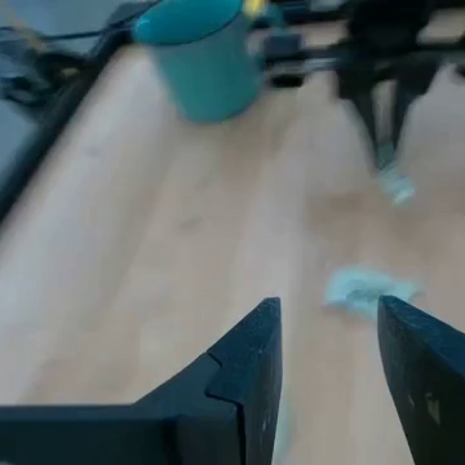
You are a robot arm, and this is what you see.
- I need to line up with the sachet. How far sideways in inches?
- 1.7 inches to the right
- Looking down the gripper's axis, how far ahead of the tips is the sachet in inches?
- 6.8 inches
